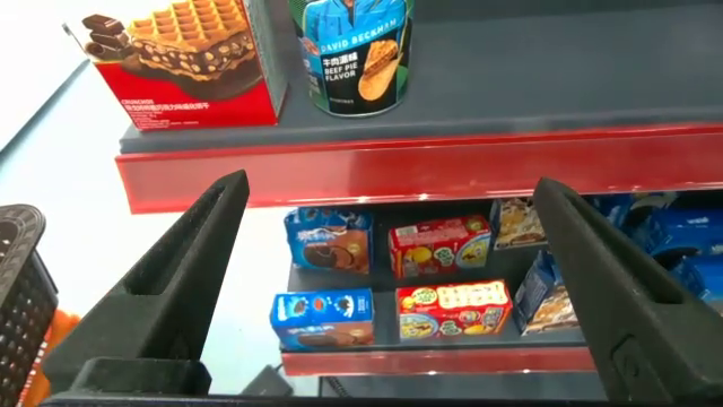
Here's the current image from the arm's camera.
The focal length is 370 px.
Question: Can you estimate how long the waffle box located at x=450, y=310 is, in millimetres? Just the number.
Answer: 145

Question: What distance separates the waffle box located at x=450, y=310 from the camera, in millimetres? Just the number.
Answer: 464

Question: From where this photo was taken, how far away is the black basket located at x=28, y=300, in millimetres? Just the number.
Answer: 270

